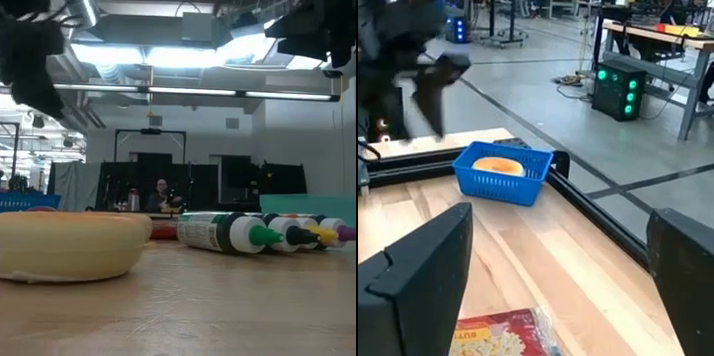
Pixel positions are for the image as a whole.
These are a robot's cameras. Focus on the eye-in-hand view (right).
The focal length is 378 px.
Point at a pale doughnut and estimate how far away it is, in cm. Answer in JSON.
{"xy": [500, 165], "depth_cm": 67.7}
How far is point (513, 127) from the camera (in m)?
3.228
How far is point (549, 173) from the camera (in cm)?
70.6
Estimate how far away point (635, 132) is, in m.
3.391
